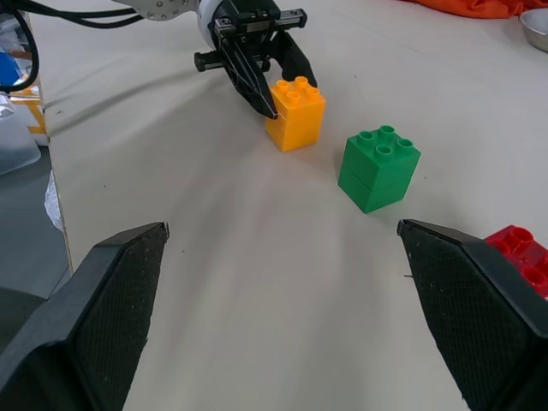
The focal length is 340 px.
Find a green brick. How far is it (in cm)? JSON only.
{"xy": [383, 158], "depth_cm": 19.1}
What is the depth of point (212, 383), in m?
0.142
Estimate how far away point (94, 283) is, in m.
0.063
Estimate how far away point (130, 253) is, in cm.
7.4
